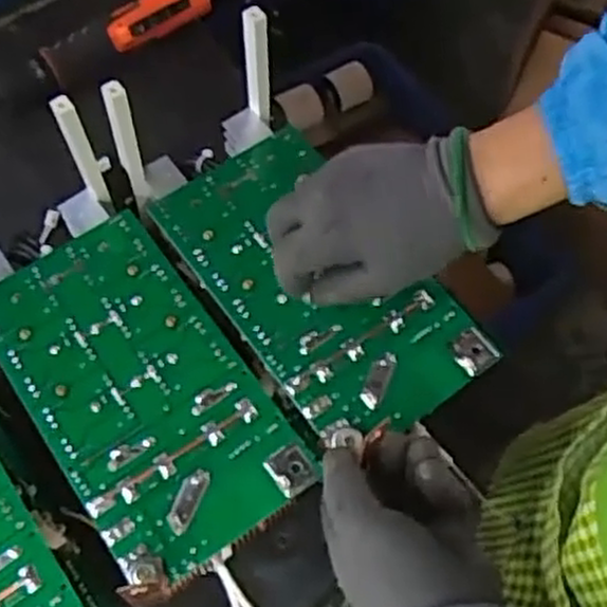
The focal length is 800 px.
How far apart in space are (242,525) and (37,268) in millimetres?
217

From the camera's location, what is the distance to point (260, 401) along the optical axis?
0.49 metres

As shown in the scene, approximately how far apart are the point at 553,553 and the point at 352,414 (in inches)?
5.25

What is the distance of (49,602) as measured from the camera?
43.7cm

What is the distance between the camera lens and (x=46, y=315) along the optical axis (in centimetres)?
51.3

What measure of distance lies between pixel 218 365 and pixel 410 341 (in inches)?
4.81

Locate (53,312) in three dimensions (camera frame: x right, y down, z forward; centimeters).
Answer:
(-16.2, 0.6, 51.4)

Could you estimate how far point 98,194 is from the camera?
1.828ft

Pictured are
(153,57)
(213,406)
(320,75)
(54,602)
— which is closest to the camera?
(54,602)

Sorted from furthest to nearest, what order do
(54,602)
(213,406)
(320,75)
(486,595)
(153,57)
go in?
(320,75)
(153,57)
(213,406)
(54,602)
(486,595)

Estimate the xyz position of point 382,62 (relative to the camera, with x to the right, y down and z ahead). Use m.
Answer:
(0.156, -0.477, 1.584)

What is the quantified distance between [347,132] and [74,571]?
3.786 ft

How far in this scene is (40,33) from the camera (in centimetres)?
81.6

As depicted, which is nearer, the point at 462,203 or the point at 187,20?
the point at 462,203

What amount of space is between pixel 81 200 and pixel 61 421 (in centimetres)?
16.5

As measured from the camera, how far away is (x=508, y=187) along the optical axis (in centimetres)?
41.9

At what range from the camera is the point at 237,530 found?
1.512 ft

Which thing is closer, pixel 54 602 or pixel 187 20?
pixel 54 602

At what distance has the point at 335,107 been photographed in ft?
5.03

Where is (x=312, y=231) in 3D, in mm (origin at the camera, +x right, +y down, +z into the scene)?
(5, -41, 453)

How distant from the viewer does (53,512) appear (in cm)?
54.0

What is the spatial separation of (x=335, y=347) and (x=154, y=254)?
138 millimetres

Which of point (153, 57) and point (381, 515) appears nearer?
point (381, 515)
